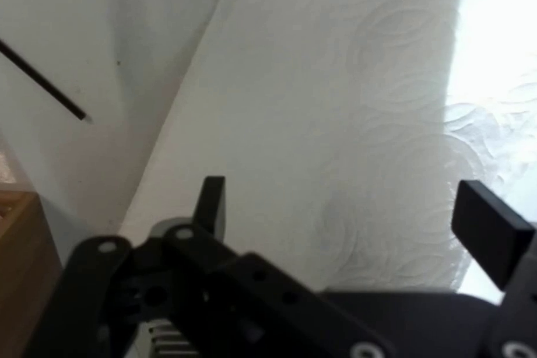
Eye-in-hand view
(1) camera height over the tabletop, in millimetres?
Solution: 207 millimetres
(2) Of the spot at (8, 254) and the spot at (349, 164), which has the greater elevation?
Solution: the spot at (8, 254)
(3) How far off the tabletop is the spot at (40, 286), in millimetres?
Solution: 27 millimetres
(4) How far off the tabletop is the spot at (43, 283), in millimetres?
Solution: 23 millimetres
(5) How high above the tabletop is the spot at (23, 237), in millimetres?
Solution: 26 millimetres
